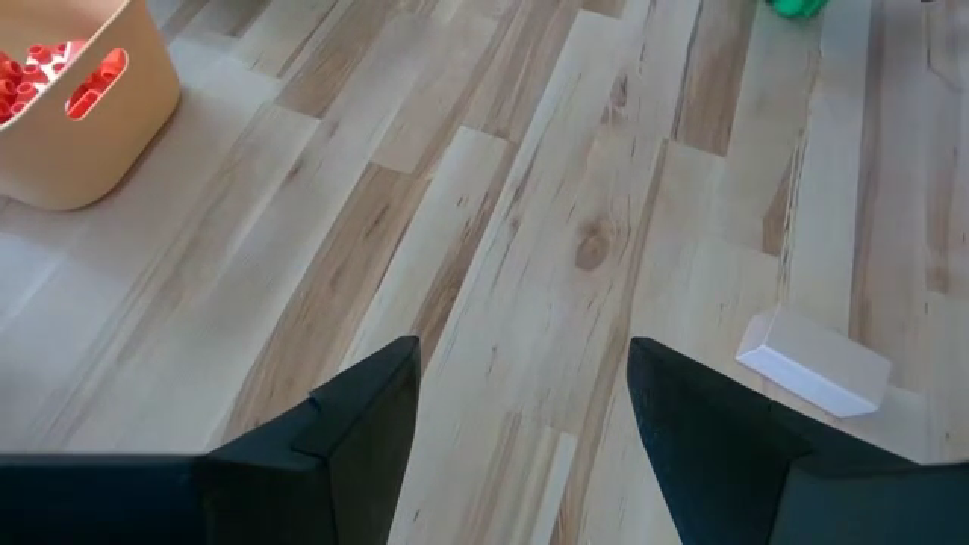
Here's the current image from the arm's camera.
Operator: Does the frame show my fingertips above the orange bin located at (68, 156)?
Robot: No.
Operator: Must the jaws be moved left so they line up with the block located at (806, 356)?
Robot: No.
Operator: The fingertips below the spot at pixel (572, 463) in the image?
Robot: No.
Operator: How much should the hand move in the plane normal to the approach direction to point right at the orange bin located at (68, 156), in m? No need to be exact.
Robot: Left 0.24 m, up 0.03 m.
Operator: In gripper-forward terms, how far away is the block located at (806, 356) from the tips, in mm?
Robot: 122 mm.
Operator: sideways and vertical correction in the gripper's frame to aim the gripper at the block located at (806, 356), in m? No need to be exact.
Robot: Right 0.15 m, down 0.07 m.
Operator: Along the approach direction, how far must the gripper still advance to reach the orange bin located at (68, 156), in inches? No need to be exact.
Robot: 7 in.
